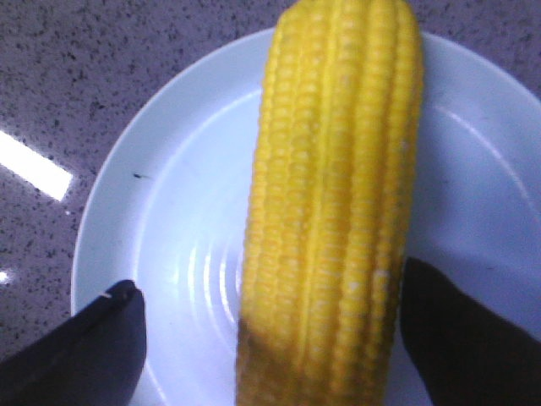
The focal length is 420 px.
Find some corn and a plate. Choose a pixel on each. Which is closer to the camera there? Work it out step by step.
Corn: at (335, 158), depth ≈ 11.1 cm
Plate: at (162, 226), depth ≈ 17.7 cm
Depths: 11.1 < 17.7
Answer: corn
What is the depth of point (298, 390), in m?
0.109
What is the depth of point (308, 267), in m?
0.110
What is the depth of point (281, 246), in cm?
11.4
